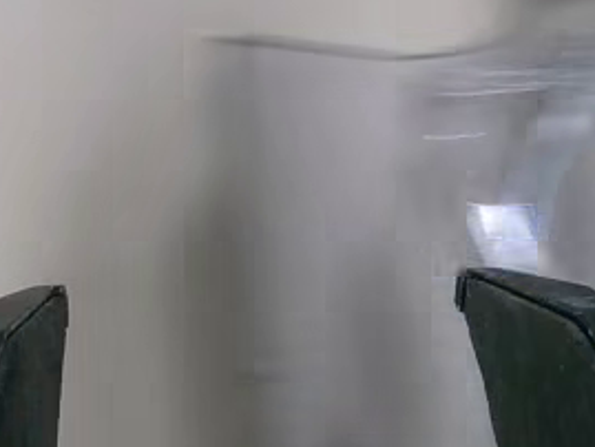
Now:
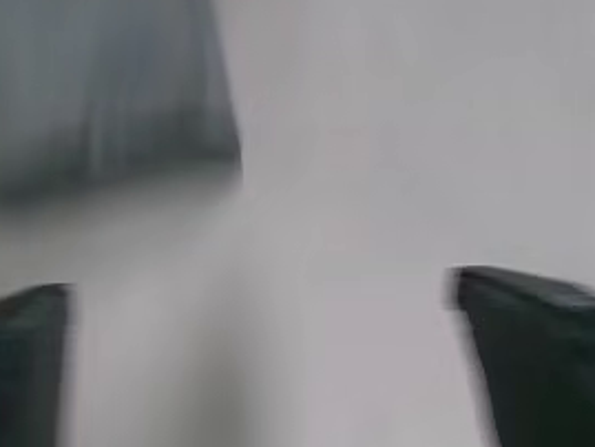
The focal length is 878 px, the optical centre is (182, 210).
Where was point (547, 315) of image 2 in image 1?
on the gripper
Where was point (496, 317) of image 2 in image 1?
on the gripper
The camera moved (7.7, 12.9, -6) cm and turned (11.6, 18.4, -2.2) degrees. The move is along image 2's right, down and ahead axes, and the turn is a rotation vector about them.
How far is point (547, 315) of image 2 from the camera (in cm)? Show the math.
Same point in image 1: it moves with the camera, so can't triangulate
Estimated depth ≈ 8.3 cm
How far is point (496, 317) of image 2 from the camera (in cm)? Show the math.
Same point in image 1: it moves with the camera, so can't triangulate
Estimated depth ≈ 9.8 cm
